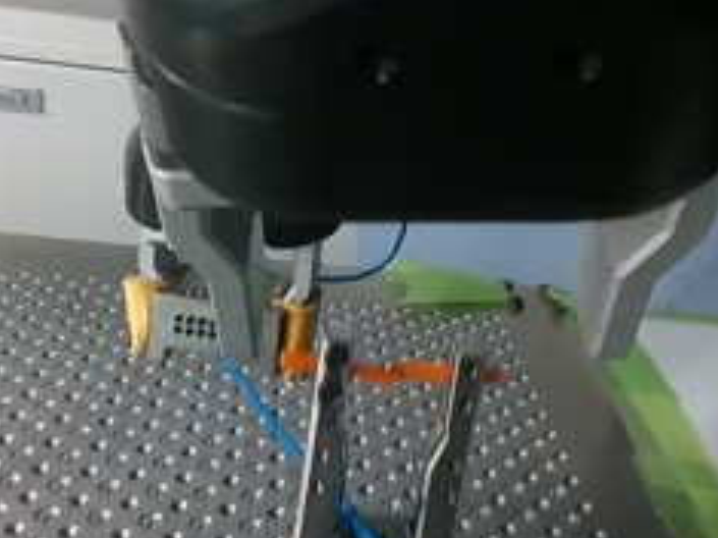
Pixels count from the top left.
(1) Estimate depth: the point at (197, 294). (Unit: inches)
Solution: 12.5 inches
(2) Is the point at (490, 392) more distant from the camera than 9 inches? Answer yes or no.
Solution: yes
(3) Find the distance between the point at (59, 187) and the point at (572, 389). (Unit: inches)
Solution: 29.5 inches
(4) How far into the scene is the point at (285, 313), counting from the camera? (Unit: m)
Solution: 0.308 meters
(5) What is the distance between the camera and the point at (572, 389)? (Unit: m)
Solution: 0.527 meters
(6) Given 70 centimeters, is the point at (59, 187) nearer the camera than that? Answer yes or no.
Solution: no
